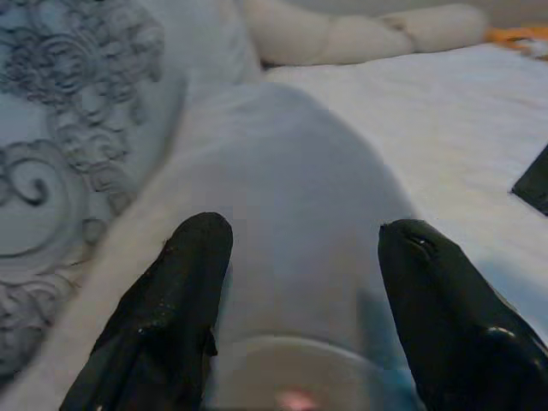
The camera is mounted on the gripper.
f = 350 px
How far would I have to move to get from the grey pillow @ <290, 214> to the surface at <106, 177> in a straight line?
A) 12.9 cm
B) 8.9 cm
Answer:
A
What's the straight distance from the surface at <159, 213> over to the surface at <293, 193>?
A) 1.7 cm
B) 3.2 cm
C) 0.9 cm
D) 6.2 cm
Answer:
D
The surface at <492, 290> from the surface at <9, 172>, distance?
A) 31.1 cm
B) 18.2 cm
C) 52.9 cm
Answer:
B
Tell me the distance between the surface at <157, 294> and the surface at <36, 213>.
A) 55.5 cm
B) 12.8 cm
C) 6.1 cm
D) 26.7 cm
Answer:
B
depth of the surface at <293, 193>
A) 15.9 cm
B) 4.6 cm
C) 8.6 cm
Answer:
A
